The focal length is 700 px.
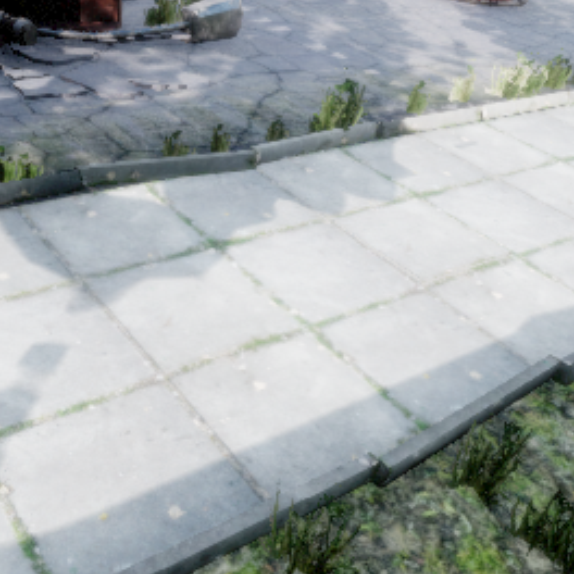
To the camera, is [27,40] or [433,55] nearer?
[27,40]

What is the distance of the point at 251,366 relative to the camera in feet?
12.4

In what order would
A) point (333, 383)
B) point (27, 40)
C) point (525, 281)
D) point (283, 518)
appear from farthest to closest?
point (27, 40), point (525, 281), point (333, 383), point (283, 518)

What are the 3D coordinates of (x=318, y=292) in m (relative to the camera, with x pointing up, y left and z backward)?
(-0.06, -0.18, -4.51)

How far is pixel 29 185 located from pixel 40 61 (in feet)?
8.73

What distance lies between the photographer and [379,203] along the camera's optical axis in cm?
573

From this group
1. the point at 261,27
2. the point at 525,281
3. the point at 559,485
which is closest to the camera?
the point at 559,485

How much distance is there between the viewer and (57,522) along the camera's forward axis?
8.89 ft

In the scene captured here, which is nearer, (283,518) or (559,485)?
(283,518)

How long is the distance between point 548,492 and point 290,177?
11.0ft

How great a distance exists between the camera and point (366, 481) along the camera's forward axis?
3177 millimetres

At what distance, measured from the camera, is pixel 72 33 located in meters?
7.50

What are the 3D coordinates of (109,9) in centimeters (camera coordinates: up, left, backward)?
(311, 207, -821)

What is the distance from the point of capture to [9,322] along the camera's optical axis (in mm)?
3721

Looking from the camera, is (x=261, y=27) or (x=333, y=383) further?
(x=261, y=27)

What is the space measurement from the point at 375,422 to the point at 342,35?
738 cm

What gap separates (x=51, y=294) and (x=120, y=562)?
74.1 inches

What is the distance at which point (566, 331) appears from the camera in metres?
4.61

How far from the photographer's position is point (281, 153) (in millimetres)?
6102

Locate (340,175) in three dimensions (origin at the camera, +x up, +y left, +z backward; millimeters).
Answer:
(903, -413, -6068)

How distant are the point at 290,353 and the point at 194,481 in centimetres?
111

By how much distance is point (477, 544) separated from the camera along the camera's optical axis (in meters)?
3.03

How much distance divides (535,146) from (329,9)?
189 inches
